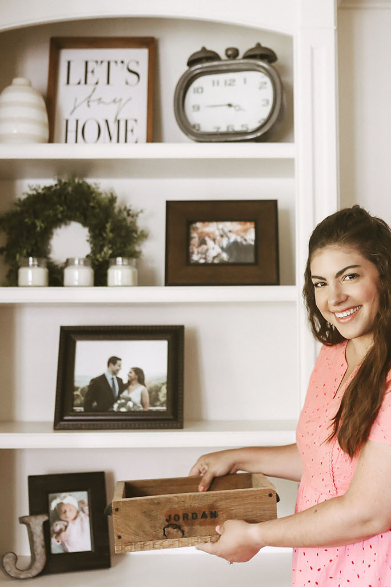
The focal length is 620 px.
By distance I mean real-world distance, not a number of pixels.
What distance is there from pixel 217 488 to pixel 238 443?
17 centimetres

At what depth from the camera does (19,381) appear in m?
2.03

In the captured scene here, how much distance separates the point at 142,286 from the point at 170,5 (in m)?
0.82

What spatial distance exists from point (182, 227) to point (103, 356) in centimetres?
46

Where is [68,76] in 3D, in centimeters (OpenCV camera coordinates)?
(-39, -67, 199)

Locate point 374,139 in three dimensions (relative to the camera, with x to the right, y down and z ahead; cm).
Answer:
(59, -51, 203)

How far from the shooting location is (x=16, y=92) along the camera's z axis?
186 centimetres

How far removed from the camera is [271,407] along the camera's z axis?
2.00 metres

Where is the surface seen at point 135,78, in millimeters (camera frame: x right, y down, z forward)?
(-186, -669, 1979)

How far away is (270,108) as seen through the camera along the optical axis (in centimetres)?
184

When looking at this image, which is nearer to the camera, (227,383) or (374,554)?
(374,554)

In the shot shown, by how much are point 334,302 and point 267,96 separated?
0.85 m

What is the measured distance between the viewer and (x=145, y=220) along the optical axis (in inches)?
80.3

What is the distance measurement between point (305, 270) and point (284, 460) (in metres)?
0.49

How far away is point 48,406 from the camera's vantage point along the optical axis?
2.02 meters

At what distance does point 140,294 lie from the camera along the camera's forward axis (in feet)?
5.77

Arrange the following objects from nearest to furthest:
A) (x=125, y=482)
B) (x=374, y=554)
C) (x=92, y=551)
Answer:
(x=374, y=554) → (x=125, y=482) → (x=92, y=551)

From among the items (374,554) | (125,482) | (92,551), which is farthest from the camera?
(92,551)

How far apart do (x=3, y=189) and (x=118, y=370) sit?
699mm

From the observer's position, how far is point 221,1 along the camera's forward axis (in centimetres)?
178

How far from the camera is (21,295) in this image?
177 cm

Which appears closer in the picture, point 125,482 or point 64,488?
point 125,482
